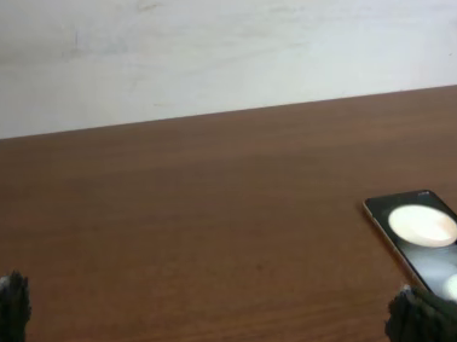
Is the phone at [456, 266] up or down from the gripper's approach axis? Down.
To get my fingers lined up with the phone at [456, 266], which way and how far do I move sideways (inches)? Right: 7.3 in.
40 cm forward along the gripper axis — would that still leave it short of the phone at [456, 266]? No.
